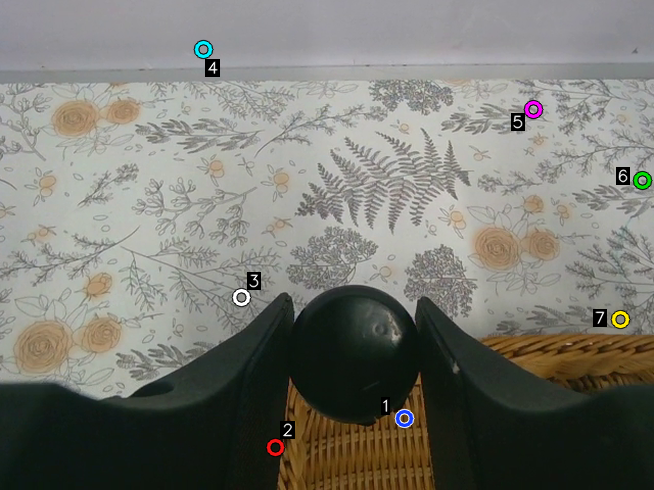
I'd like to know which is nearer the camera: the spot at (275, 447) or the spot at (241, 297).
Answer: The spot at (275, 447)
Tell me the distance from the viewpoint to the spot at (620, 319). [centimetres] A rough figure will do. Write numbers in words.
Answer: Thirty-four centimetres
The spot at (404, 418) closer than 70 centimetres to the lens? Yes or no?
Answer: Yes
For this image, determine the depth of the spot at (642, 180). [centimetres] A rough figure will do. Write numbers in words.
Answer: Thirty-nine centimetres
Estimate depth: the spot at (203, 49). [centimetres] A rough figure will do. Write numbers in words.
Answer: Forty-two centimetres
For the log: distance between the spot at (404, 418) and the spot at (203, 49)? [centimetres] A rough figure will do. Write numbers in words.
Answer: Thirty-seven centimetres
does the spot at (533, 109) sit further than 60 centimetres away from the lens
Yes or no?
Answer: No
